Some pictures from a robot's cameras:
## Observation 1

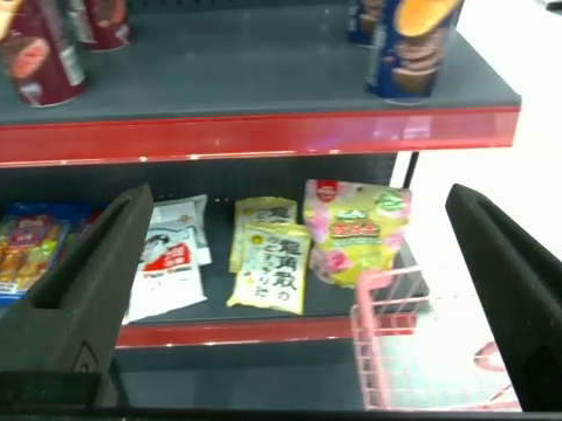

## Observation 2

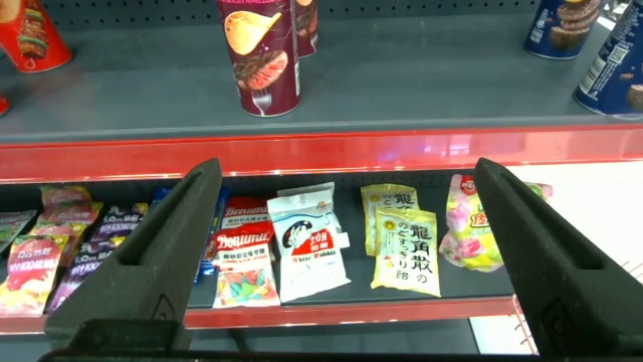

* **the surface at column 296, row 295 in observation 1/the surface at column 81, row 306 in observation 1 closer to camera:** The surface at column 81, row 306 in observation 1.
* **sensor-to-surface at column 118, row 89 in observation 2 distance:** 396 mm.
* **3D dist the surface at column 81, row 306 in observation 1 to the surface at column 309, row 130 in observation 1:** 329 mm.
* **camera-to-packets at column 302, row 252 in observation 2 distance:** 673 mm.
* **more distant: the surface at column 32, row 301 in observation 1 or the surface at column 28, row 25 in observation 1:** The surface at column 28, row 25 in observation 1.
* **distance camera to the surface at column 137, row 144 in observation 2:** 324 mm.
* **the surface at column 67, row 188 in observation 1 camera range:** 816 mm.
